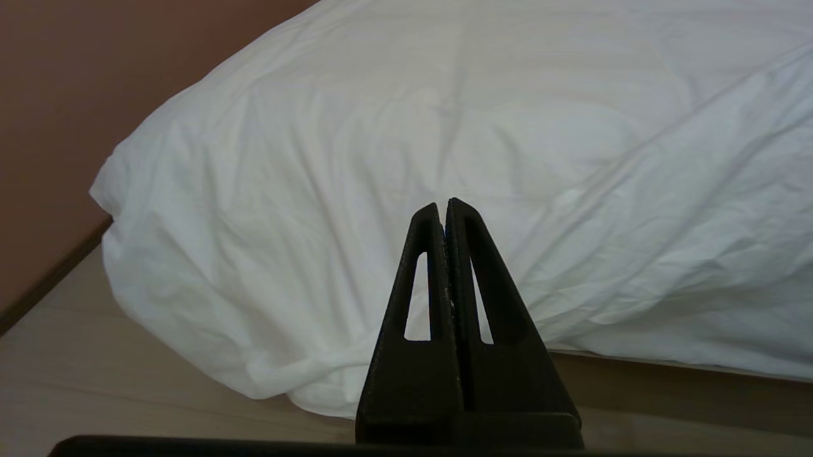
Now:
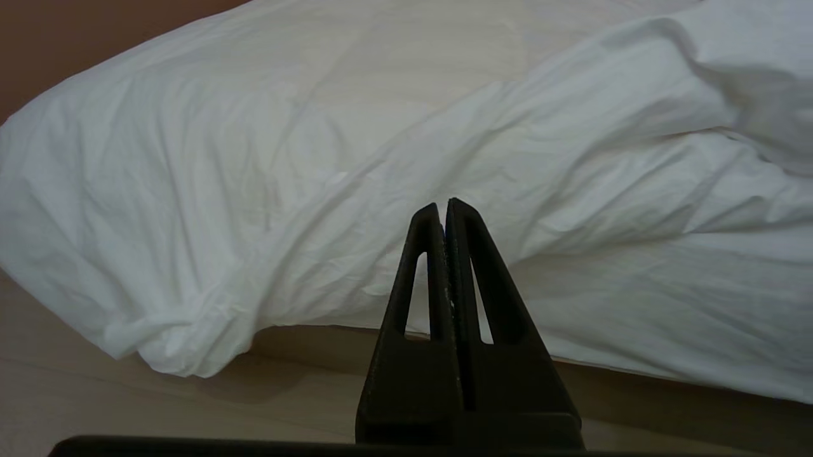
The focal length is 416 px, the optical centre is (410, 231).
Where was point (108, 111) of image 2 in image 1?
[234, 132]
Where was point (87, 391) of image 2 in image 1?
[188, 424]
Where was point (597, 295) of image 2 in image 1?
out of view
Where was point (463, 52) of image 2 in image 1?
[591, 43]
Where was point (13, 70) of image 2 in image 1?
[66, 92]
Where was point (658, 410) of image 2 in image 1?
out of view
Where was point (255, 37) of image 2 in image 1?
[352, 40]
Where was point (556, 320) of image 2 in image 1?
[751, 332]
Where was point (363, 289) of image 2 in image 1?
[590, 319]
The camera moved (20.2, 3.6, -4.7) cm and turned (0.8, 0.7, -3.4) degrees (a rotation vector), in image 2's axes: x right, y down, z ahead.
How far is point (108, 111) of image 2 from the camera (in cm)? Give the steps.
Same point in image 1: (234, 132)
Lens distortion: small
Corrected for the turn = (234, 132) rotated by (-0.8, -0.7, 3.4) degrees = (235, 127)
Parallax in x = 235 - 108 = 127 px
Pixels from centre = 235 - 410 = -175 px
Depth = (focal length * move right - pixels from centre * move ahead) / parallax = (416 * 20.2 - (-175) * (-4.7)) / 127 = (8403.2 - 822.5) / 127 = 7580.7 / 127 = 59.7 cm
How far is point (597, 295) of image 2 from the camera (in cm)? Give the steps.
Same point in image 1: out of view, so can't triangulate
Depth by eye ≈ 50.5 cm
